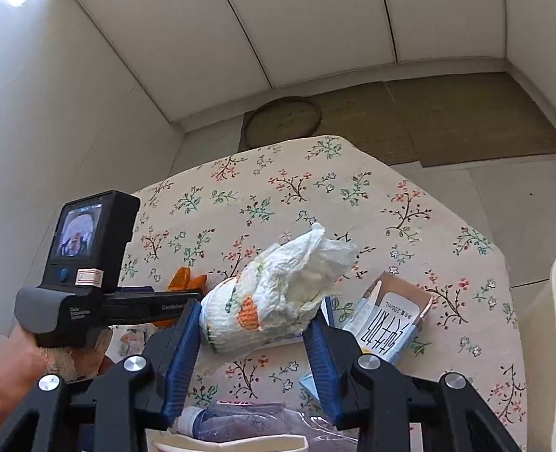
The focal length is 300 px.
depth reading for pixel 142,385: 6.5 centimetres.
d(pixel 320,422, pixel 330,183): 25.4 centimetres.
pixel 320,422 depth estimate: 18.0 centimetres.
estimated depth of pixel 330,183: 34.5 centimetres.
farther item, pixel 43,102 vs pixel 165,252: Pixel 43,102.
